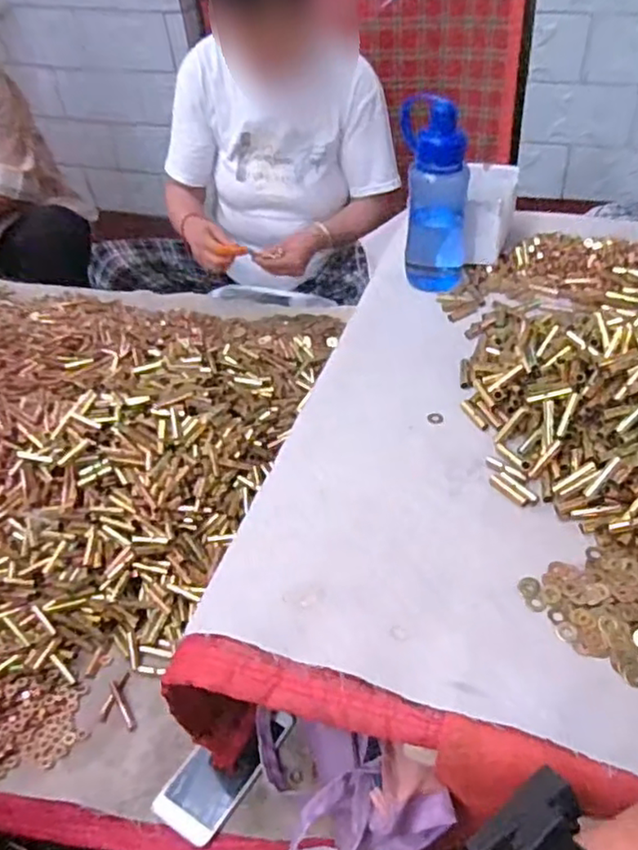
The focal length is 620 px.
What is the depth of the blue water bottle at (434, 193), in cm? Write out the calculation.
Edge pixels: (432, 94), (440, 294)
Real size ≈ 25.1 cm
Size in the image = √((440 - 432)² + (294 - 94)²) = 200 px
Depth = focal length × real size / size in the image = 620 × 25.1 / 200 = 77.8 cm
